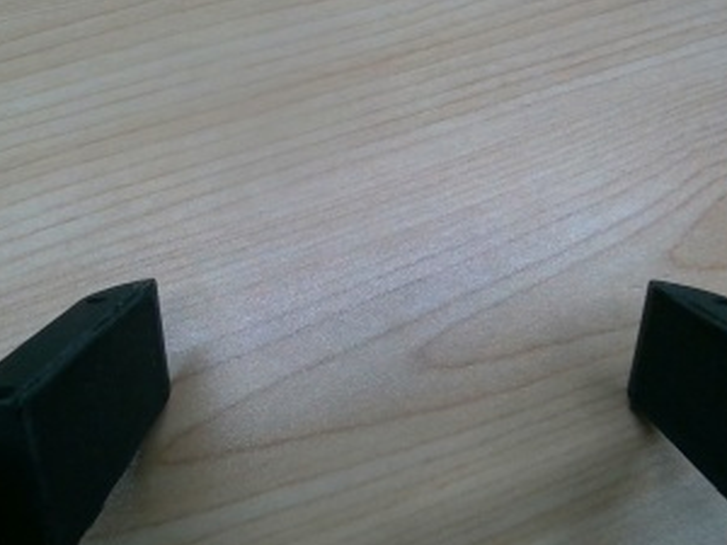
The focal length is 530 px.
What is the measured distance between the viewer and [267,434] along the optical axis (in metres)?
0.095

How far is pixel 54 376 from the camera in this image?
2.39 inches

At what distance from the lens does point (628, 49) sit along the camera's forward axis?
146 millimetres

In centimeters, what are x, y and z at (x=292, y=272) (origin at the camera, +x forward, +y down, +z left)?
(11.0, 0.0, 1.5)

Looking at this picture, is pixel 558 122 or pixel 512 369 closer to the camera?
pixel 512 369

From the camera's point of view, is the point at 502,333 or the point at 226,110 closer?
the point at 502,333

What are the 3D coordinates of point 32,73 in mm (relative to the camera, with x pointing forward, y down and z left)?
(134, -52, 86)

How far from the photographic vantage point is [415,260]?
113mm

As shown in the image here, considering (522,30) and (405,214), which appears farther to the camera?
(522,30)

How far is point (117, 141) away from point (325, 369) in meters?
0.076

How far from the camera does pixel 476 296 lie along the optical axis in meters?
0.109

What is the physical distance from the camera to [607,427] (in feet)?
0.321

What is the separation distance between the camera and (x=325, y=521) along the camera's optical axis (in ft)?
0.291

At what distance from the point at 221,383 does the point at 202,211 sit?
40 mm

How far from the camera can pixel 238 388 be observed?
9.9 cm

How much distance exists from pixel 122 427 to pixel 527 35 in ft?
0.457

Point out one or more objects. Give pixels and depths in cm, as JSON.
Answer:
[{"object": "bare worktop", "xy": [342, 132], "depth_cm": 12.8}]

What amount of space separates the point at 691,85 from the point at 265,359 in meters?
0.130
